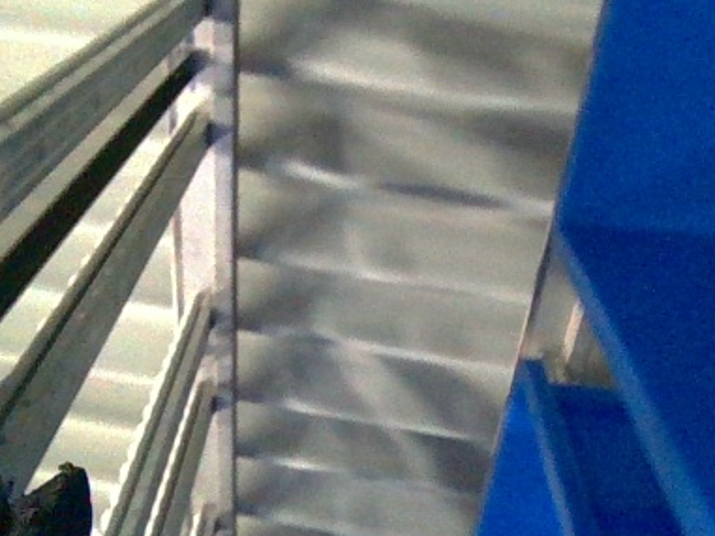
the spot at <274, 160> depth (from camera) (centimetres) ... 115
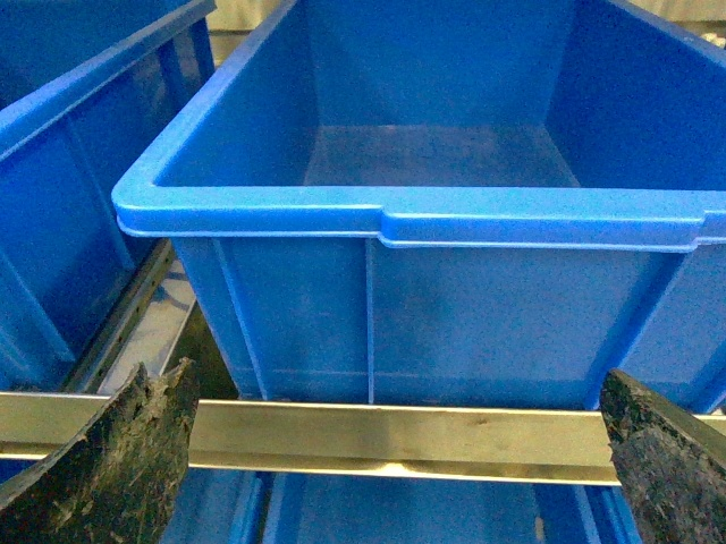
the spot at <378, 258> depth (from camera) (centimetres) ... 19
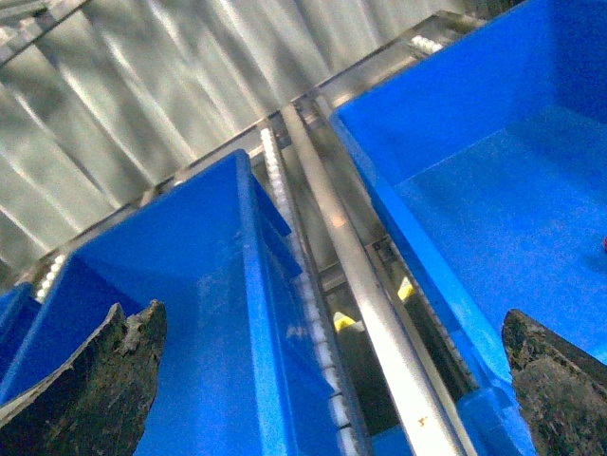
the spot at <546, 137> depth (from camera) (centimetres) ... 56
